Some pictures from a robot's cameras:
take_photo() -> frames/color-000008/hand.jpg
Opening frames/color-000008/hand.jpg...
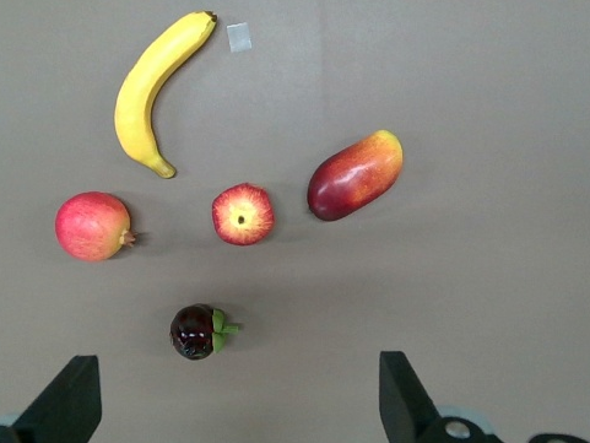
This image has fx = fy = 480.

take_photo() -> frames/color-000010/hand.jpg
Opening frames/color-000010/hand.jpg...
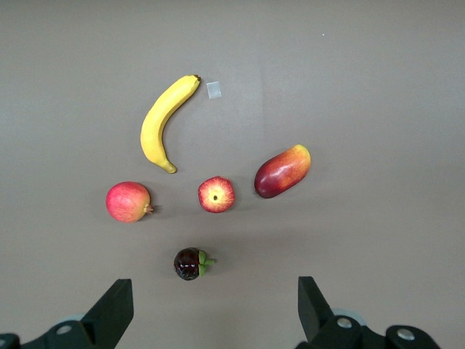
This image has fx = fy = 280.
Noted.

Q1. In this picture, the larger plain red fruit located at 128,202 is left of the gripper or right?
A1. Left

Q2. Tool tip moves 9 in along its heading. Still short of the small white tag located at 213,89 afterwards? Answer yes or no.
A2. Yes

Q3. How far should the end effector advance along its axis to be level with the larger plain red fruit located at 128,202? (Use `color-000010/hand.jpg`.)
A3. 13.4 in

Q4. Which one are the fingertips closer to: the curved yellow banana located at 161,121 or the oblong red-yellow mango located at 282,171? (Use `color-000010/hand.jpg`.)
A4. The oblong red-yellow mango

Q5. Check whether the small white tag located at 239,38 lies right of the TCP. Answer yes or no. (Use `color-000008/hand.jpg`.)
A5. No

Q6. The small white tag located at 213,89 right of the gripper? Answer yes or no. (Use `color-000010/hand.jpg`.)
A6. No

